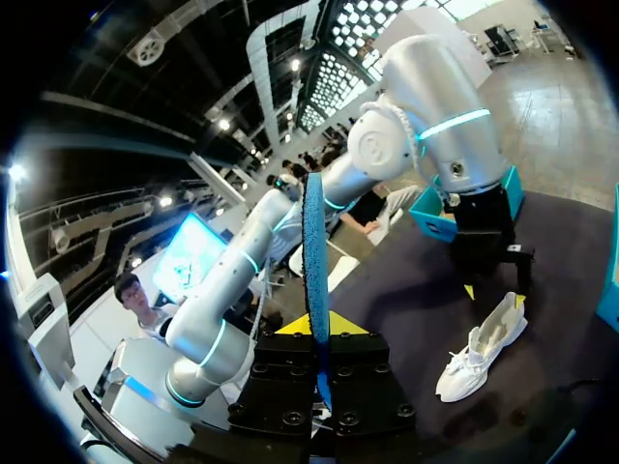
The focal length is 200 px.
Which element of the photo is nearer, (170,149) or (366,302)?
(366,302)

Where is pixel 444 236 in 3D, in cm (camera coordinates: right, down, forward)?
(44.3, -0.5, 65.1)

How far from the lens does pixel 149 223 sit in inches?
201.39

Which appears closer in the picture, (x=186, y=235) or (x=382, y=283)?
(x=382, y=283)

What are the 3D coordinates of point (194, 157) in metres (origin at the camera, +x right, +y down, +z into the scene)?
(-4.249, -2.677, 5.401)

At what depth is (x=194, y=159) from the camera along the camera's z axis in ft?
17.788

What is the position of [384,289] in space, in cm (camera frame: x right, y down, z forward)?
(24.6, 20.8, 77.3)

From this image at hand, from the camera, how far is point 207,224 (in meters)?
1.778

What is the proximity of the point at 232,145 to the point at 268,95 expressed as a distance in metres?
2.397

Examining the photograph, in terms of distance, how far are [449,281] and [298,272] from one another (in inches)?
59.84

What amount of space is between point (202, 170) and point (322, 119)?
4.810 m

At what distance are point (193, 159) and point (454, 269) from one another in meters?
7.300

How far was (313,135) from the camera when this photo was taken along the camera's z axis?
22.232 ft

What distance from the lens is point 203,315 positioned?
1.015ft

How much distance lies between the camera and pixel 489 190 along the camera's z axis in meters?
0.169

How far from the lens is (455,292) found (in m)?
0.513

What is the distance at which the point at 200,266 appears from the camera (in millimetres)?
1827

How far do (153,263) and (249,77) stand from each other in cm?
562.6

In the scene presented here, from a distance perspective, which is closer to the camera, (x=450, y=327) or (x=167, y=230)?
(x=450, y=327)

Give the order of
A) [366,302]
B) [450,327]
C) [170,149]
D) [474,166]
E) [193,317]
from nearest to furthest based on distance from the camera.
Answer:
[474,166] → [193,317] → [450,327] → [366,302] → [170,149]

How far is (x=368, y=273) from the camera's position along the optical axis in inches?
36.68

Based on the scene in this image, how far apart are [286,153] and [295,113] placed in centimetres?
174.7

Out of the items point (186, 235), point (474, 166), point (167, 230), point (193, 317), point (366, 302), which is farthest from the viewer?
point (167, 230)
